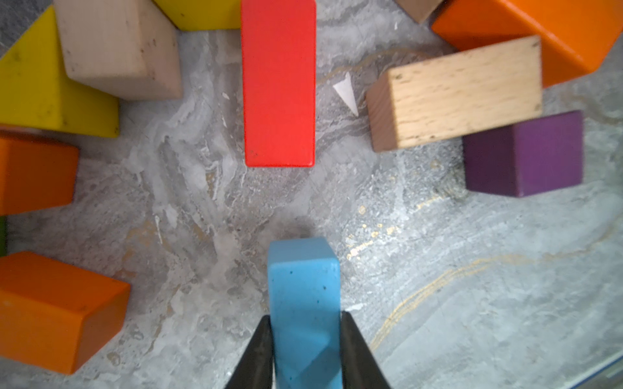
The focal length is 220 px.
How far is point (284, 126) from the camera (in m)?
0.085
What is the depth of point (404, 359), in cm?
13.2
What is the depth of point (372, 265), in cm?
12.2
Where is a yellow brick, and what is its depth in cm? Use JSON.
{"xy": [50, 96], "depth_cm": 7.8}
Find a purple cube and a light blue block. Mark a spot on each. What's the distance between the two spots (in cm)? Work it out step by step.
Purple cube: at (524, 158), depth ≈ 8.7 cm
Light blue block: at (303, 264), depth ≈ 8.2 cm
Offset across the image ≈ 9.6 cm
Depth offset = 8.7 − 8.2 = 0.5 cm
Total distance = √(offset across the image² + depth offset²) = √(9.6² + 0.5²) = 9.6 cm
